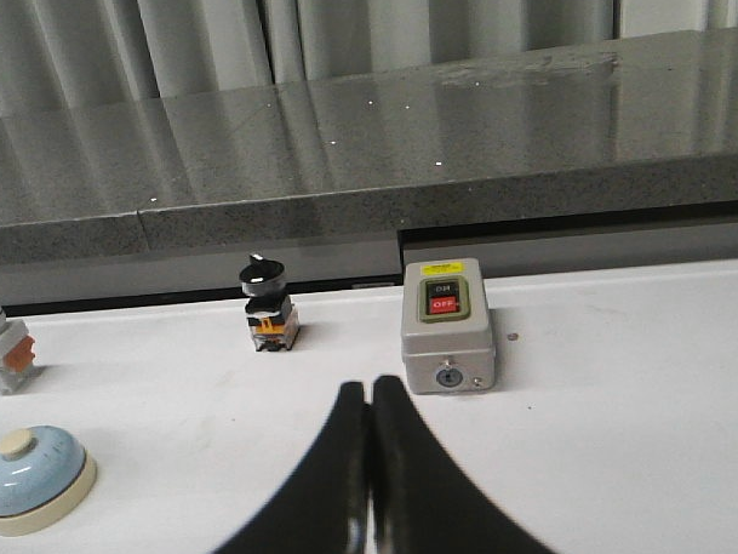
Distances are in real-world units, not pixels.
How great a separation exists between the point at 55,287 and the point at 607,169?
1.666ft

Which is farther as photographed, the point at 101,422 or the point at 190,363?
the point at 190,363

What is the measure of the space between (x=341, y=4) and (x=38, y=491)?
0.894m

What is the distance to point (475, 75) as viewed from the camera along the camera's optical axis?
0.874 m

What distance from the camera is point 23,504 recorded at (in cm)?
33.6

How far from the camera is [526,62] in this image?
90.8 cm

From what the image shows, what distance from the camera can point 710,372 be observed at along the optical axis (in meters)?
0.381

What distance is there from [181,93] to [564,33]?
0.682m

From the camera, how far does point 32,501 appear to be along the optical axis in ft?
1.107

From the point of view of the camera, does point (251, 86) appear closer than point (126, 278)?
No

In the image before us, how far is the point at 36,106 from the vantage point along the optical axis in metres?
1.154

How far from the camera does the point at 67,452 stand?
35.9cm

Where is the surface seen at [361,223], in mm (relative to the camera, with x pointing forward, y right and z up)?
(500, -6, 45)

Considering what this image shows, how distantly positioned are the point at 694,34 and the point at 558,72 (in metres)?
0.287

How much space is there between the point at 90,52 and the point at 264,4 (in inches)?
13.57

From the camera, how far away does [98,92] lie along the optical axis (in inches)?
44.08

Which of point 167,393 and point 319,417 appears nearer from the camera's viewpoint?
point 319,417

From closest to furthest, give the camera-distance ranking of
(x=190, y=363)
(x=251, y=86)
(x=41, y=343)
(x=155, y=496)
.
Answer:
(x=155, y=496), (x=190, y=363), (x=41, y=343), (x=251, y=86)

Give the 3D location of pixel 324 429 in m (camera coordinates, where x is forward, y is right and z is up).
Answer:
(0.092, -0.007, -0.023)

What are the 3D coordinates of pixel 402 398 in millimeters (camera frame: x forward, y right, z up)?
(104, 6, -21)

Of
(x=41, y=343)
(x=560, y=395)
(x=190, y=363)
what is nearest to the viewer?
(x=560, y=395)

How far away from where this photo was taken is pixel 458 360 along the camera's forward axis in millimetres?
379

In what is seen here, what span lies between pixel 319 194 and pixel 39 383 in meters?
0.268
